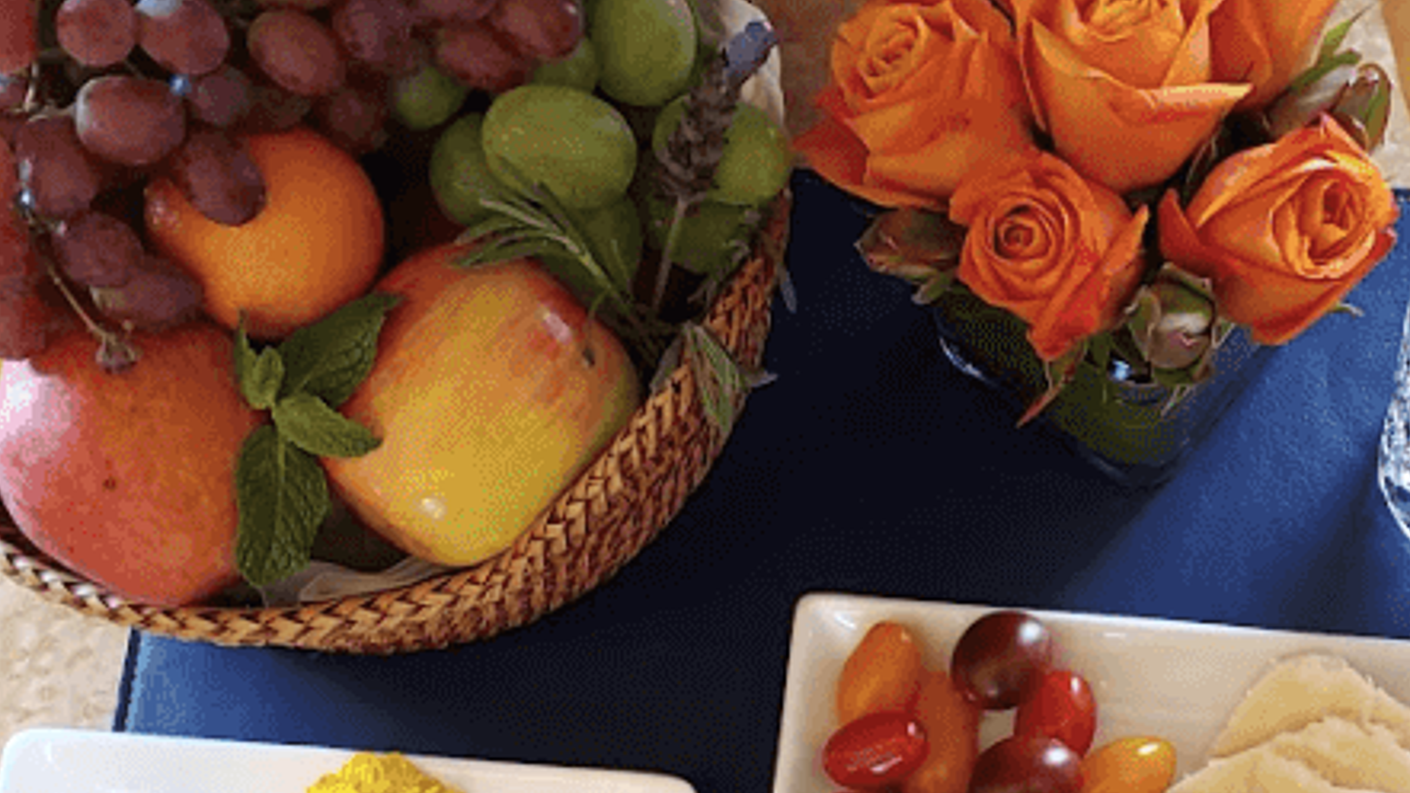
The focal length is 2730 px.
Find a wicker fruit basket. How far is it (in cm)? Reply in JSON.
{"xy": [439, 599], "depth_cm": 59.9}
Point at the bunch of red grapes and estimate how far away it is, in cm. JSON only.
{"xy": [151, 65], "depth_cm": 53.8}
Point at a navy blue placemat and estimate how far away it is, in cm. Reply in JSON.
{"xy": [893, 529], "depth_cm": 68.8}
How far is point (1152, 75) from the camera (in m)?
0.534
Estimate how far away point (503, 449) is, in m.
0.569
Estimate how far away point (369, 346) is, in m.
0.560
